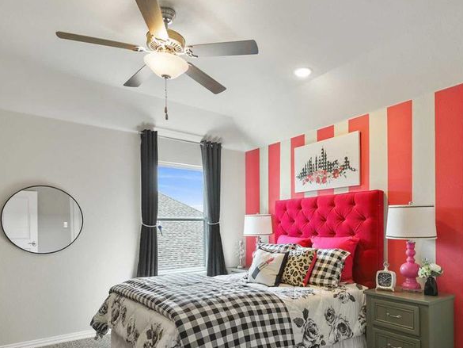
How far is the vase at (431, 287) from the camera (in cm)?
294.3
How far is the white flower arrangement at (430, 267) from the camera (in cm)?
294.3
